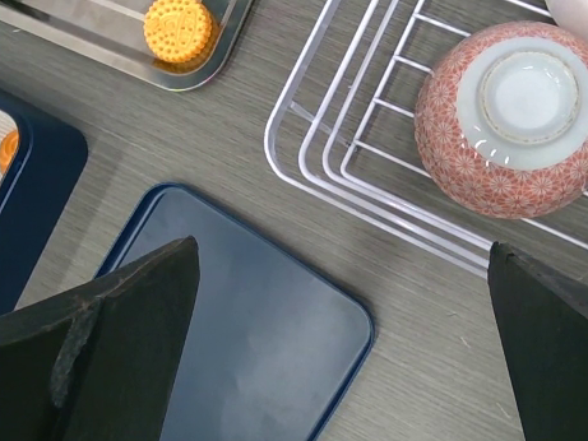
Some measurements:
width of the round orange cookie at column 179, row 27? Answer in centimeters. To grasp the round orange cookie at column 179, row 27, the gripper must open about 4.8 centimeters.
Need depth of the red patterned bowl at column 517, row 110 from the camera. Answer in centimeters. The red patterned bowl at column 517, row 110 lies at roughly 24.8 centimeters from the camera.
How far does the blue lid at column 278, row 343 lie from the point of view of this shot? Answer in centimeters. Seen from the camera, the blue lid at column 278, row 343 lies at a depth of 33.2 centimeters.
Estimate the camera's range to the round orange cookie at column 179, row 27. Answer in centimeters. The depth of the round orange cookie at column 179, row 27 is 34.5 centimeters.
